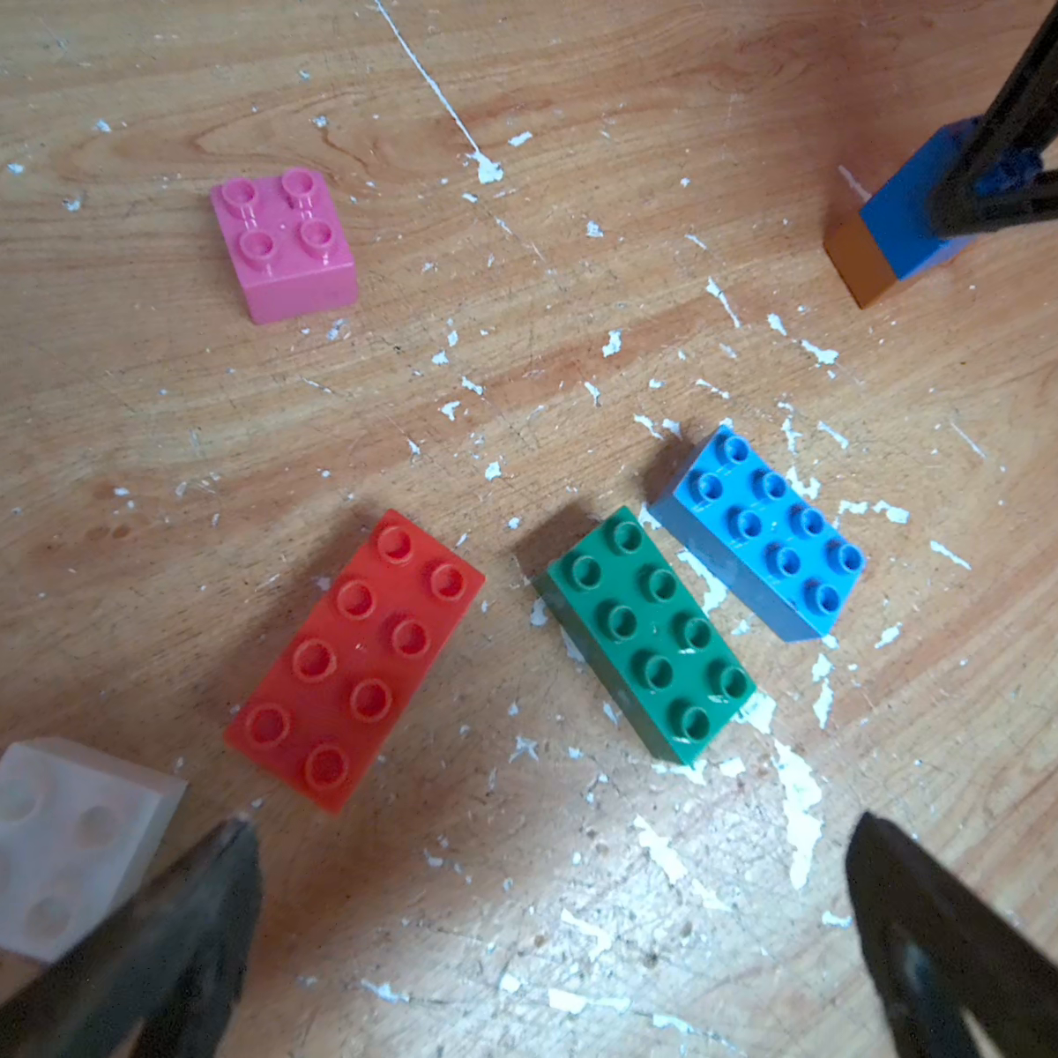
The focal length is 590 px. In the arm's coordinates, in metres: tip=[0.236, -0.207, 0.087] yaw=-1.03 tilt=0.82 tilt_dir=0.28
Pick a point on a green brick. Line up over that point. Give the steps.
Green brick: pixel (627, 611)
Where the gripper would land: (472, 793)
Error right in the picture ≈ 0.038 m
Error up in the picture ≈ 0.046 m
Picture right, in the arm's axes = (cos(yaw), sin(yaw)) = (cos(-1.03), sin(-1.03)) = (0.515, -0.857)
Picture up, in the arm's axes = (-sin(yaw), cos(yaw)) = (0.857, 0.515)
Move = error right * picture right + error up * picture up = 0.038 * (0.515, -0.857) + 0.046 * (0.857, 0.515) = (0.059, -0.009) m
New position = tip + move = (0.236, -0.207) + (0.059, -0.009) = (0.295, -0.216) m
Length of the move = sqrt(0.059^2 + (-0.009)^2) = 0.060 m
Lined up already (within 0.02 m)? 0.060 >= 0.02, so no
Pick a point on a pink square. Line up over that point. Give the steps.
Pink square: pixel (286, 240)
Where the gripper would land: (472, 793)
Error right in the picture ≈ -0.063 m
Error up in the picture ≈ 0.142 m
Picture right, in the arm's axes = (cos(yaw), sin(yaw)) = (cos(-1.03), sin(-1.03)) = (0.515, -0.857)
Picture up, in the arm's axes = (-sin(yaw), cos(yaw)) = (0.857, 0.515)
Move = error right * picture right + error up * picture up = -0.063 * (0.515, -0.857) + 0.142 * (0.857, 0.515) = (0.089, 0.127) m
New position = tip + move = (0.236, -0.207) + (0.089, 0.127) = (0.325, -0.080) m
Length of the move = sqrt(0.089^2 + 0.127^2) = 0.155 m
Lined up already (within 0.02 m)? 0.155 >= 0.02, so no
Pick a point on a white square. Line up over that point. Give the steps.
White square: pixel (56, 843)
Where the gripper would land: (472, 793)
Error right in the picture ≈ -0.089 m
Error up in the picture ≈ -0.004 m
Picture right, in the arm's axes = (cos(yaw), sin(yaw)) = (cos(-1.03), sin(-1.03)) = (0.515, -0.857)
Picture up, in the arm's axes = (-sin(yaw), cos(yaw)) = (0.857, 0.515)
Move = error right * picture right + error up * picture up = -0.089 * (0.515, -0.857) + (-0.004) * (0.857, 0.515) = (-0.049, 0.074) m
New position = tip + move = (0.236, -0.207) + (-0.049, 0.074) = (0.187, -0.133) m
Length of the move = sqrt((-0.049)^2 + 0.074^2) = 0.089 m
Lined up already (within 0.02 m)? 0.089 >= 0.02, so no
